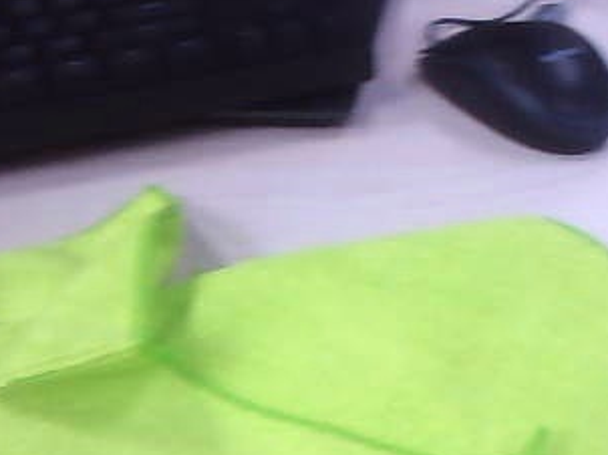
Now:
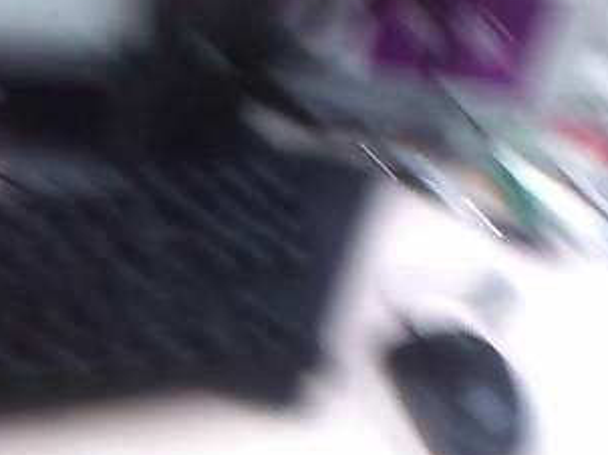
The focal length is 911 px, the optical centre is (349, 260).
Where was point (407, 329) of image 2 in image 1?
[465, 25]
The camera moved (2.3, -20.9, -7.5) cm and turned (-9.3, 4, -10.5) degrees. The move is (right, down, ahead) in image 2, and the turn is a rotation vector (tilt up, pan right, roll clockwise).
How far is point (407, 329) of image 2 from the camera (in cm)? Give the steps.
Same point in image 1: (465, 25)
Lens distortion: small
Without the rotation = (465, 25) rotated by (9.3, -4, 10.5) degrees = (462, -116)
Shift in y = -116 − 329 = -445 px
Pixels from centre = -116 − 260 = -376 px
Depth = (focal length × move down − pixels from centre × move ahead) ÷ shift = (911 × (-20.9) − (-376) × (-7.5)) ÷ (-445) = (-19039.9 − 2820) ÷ (-445) = -21859.9 ÷ (-445) = 49.1 cm
